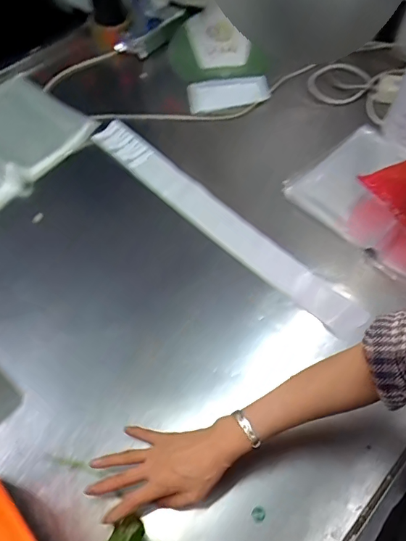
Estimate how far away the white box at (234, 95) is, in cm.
81.1
